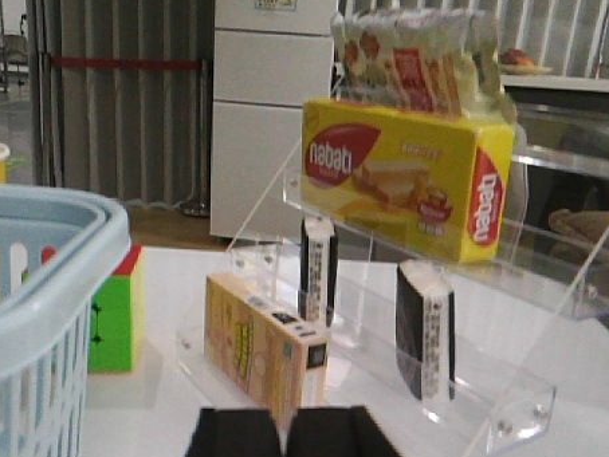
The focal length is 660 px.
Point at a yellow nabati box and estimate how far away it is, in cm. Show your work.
Position in the image: (415, 177)
Edges: (393, 240), (410, 111)
Apparent size = √((410 - 393)² + (240 - 111)²) = 130 px
Actual size ≈ 9.5 cm
Depth = focal length × actual size / apparent size = 660 × 9.5 / 130 = 48.2 cm
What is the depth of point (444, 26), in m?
0.47
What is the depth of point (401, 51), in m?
0.50
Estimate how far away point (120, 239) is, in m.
0.35
